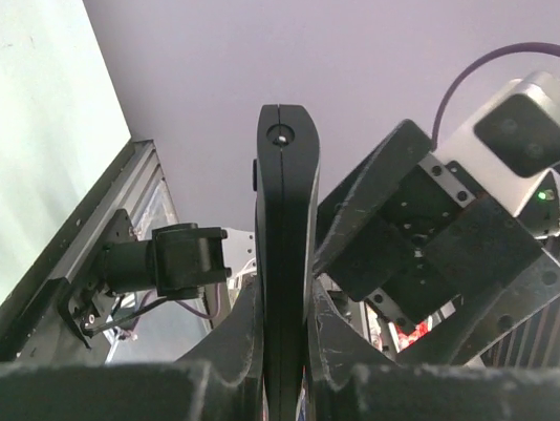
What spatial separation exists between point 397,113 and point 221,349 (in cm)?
71.3

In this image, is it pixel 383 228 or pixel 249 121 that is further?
pixel 249 121

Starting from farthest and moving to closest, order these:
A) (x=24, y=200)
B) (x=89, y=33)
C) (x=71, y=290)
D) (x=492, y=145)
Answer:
(x=89, y=33) → (x=71, y=290) → (x=24, y=200) → (x=492, y=145)

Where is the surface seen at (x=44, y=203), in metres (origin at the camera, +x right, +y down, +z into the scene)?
(-0.242, -0.007, 0.427)

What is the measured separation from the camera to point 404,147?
21.5 centimetres

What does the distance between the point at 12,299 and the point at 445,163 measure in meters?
0.374

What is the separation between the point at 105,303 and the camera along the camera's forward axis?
488 mm

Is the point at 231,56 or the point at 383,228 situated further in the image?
the point at 231,56

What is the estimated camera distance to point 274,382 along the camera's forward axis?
10.8cm

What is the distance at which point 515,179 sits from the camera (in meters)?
0.226

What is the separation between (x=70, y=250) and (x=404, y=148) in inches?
15.84

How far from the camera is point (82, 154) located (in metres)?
0.516

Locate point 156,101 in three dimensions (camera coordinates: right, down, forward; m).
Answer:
(-0.212, -0.187, 0.715)

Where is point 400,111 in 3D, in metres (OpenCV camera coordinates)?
(0.215, -0.176, 0.727)

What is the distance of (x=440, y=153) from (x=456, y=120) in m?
0.563

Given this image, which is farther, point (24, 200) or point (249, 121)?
point (249, 121)

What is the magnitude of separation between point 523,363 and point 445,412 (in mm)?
4277

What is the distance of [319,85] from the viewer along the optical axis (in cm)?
70.3

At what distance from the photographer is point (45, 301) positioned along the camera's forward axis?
0.403m

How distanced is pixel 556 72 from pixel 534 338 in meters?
3.296

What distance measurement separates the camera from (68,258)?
45.8 centimetres

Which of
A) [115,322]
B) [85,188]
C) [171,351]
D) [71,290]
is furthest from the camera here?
[171,351]

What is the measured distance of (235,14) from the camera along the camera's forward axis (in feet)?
2.106
